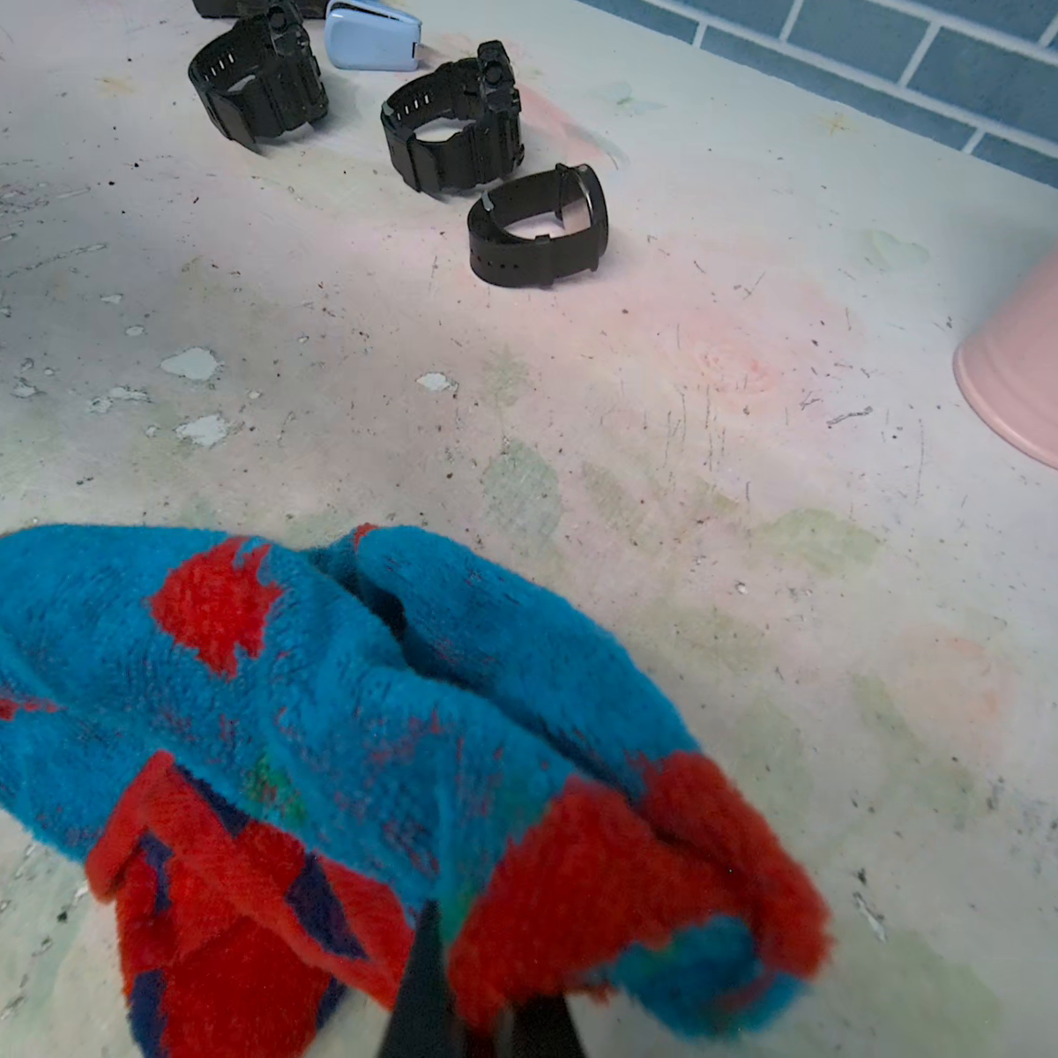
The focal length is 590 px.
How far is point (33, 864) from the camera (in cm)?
15.7
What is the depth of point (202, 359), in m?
0.251
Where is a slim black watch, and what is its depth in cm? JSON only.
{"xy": [506, 258], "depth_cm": 28.0}
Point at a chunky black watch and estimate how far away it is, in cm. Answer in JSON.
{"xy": [465, 90], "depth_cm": 33.9}
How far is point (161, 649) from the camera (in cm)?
11.2
